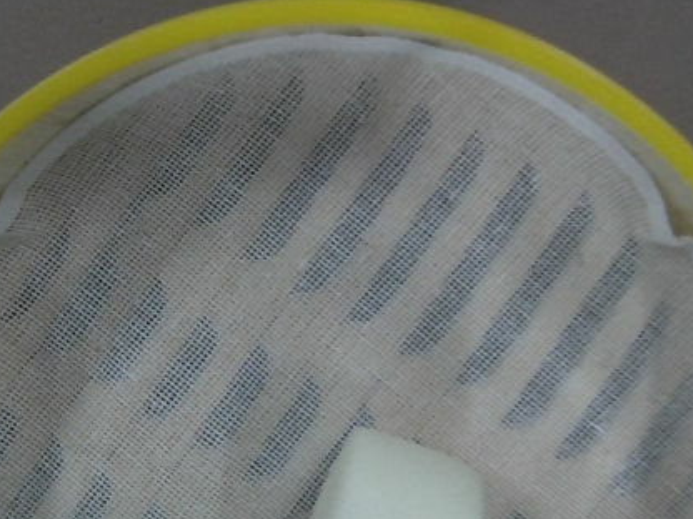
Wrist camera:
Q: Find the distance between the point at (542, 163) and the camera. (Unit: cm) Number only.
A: 19
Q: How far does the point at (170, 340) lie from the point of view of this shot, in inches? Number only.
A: 8
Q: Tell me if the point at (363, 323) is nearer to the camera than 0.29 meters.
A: Yes.
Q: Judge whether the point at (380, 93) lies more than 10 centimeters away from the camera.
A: Yes.
